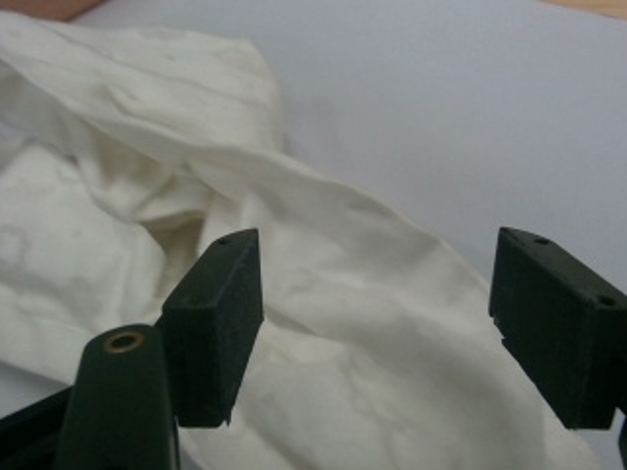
1. Of the surface at <482, 63> and the surface at <496, 190>, which has the smaller depth?
surface at <496, 190>
2. Camera distance of the surface at <106, 165>? (in centimetres) Leave out the unit.
17.7
3. Checking: how far is the surface at <128, 349> from the surface at <473, 365>? (in centimetres) Leave out the unit.
11.7
